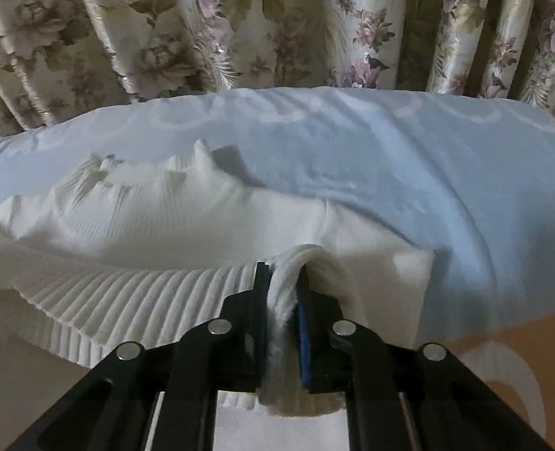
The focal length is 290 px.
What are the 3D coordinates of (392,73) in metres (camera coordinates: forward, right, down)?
(0.363, 0.168, -0.218)

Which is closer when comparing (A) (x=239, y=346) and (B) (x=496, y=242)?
(A) (x=239, y=346)

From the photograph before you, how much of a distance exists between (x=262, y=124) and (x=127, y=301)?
7.29 inches

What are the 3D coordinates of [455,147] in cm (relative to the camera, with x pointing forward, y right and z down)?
(21.1, 15.3, -6.4)

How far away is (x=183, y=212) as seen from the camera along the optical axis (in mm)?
203

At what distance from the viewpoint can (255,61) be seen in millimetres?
382

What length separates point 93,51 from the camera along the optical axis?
1.485ft

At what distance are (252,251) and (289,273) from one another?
0.071 meters

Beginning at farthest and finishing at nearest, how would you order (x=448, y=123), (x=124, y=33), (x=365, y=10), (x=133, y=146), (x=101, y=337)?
(x=124, y=33) > (x=365, y=10) > (x=133, y=146) > (x=448, y=123) > (x=101, y=337)

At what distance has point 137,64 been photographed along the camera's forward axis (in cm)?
43.3

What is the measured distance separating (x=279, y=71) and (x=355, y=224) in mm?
363

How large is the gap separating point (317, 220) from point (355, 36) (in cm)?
30.8

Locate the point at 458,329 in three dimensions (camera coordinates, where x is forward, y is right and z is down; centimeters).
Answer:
(14.4, 10.7, 6.5)

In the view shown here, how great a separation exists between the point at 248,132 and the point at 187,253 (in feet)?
0.394

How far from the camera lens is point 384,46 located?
1.064 ft

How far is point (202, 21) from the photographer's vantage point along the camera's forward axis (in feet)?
1.061

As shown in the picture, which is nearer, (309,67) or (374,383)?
(374,383)

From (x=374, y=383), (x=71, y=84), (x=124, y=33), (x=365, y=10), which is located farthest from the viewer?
(x=71, y=84)

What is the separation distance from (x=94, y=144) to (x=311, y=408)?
0.310 meters

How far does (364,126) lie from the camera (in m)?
0.233

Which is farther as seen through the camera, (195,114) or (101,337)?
(195,114)

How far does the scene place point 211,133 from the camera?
0.816ft

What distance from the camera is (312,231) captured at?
183mm
